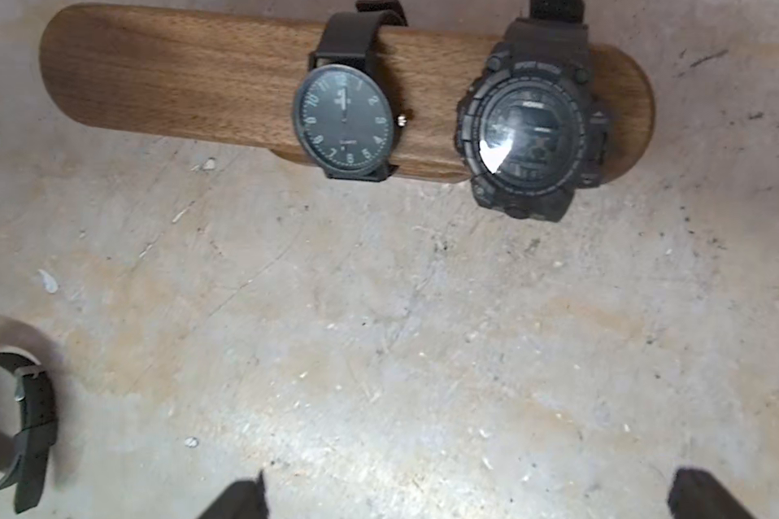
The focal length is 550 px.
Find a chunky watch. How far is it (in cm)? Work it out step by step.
Position in the image: (531, 139)
Opposite edges: (468, 89), (608, 112)
Apparent span = √((608 - 468)² + (112 - 89)²) = 142 px
Physical span ≈ 4.6 cm
Distance from the camera = focal length · physical span / apparent span = 550 · 4.6 / 142 = 17.8 cm
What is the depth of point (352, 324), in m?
0.289
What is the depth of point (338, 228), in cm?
29.6
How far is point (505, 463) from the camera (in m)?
0.270
